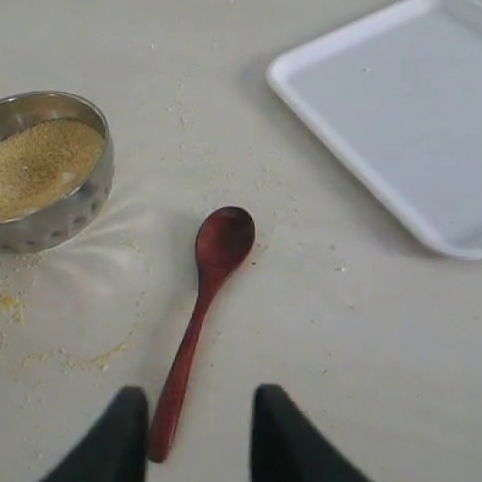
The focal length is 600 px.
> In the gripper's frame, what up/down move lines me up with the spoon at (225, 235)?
Down: 5.2 cm.
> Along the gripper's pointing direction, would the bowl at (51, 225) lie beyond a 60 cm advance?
No.
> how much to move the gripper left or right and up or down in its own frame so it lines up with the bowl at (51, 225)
Left: 9.6 cm and down: 4.1 cm.
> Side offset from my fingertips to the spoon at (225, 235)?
Right: 2.0 cm.
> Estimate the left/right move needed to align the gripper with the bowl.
Left: 9.6 cm.
